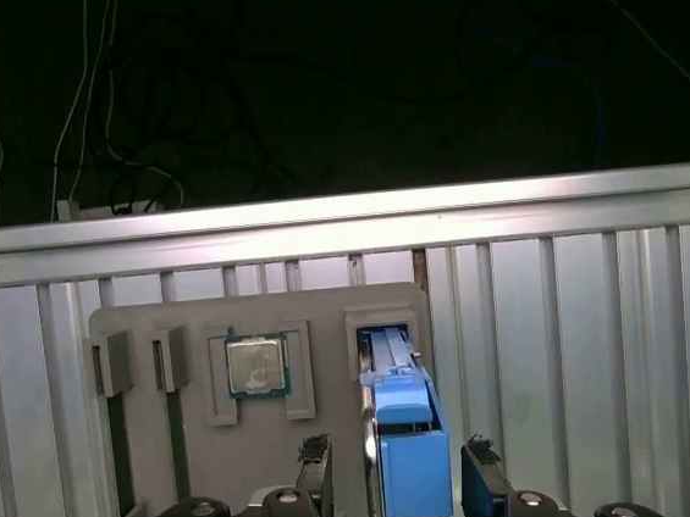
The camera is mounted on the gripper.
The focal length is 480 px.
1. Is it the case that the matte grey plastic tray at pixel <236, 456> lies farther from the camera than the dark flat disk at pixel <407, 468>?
yes
